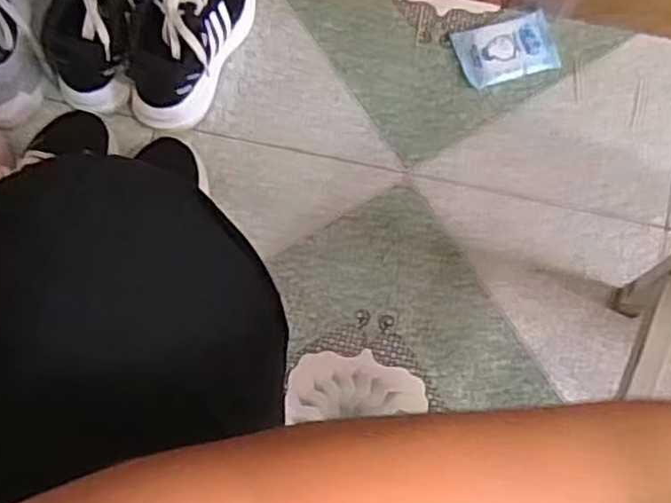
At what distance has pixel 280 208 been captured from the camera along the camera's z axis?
2.732ft

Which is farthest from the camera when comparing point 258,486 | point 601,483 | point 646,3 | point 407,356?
point 646,3

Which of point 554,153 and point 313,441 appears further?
point 554,153

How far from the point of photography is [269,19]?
90.6 cm

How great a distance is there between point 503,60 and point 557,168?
146 mm

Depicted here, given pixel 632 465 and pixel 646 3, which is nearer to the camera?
pixel 632 465

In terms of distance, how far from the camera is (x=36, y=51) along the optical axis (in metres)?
0.845

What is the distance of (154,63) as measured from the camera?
81.5 cm

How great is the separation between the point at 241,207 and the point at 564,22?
45.4 cm

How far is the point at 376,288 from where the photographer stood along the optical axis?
798 mm

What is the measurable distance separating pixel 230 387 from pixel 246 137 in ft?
1.593

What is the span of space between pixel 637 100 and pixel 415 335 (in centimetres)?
39.5

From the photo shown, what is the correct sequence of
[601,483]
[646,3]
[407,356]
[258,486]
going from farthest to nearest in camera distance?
[646,3], [407,356], [601,483], [258,486]

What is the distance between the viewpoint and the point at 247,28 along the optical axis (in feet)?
2.936

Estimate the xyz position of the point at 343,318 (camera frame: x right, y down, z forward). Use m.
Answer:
(0.008, 0.078, 0.789)

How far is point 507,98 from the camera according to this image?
0.870m

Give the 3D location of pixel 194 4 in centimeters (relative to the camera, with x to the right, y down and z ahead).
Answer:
(-15.3, -26.2, 80.9)

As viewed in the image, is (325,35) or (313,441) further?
(325,35)

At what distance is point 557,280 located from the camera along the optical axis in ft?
2.620

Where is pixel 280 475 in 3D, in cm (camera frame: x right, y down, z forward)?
(-1.8, 7.5, 22.6)

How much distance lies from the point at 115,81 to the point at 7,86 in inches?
4.70

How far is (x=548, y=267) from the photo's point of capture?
2.635 ft

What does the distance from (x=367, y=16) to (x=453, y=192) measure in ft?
0.828
